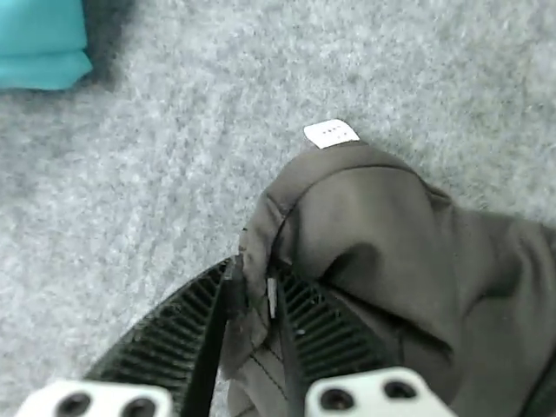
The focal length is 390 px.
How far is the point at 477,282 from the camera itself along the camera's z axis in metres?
0.134

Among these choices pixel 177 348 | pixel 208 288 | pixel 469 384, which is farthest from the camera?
pixel 469 384

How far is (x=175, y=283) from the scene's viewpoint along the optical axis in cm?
14.9

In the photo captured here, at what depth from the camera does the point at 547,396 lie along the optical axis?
0.135 m

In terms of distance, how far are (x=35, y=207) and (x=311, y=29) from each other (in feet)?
0.399

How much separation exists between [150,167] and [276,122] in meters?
0.050

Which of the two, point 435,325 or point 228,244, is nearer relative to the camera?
point 435,325

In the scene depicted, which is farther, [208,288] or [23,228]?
[23,228]

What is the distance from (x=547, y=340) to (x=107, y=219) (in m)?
0.162

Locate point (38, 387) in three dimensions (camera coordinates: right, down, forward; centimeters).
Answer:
(-8.8, 7.0, 15.1)

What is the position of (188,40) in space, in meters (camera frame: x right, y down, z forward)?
(-0.029, -0.060, 0.145)

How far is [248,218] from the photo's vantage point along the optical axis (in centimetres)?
14.9

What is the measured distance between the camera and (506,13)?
0.146 metres

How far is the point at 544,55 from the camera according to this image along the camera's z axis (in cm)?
14.7

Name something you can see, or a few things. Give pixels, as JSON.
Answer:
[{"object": "olive shirt", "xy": [383, 252]}]

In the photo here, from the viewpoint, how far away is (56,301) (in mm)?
149

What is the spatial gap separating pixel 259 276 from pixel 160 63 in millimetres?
85

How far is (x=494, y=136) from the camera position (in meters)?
0.148
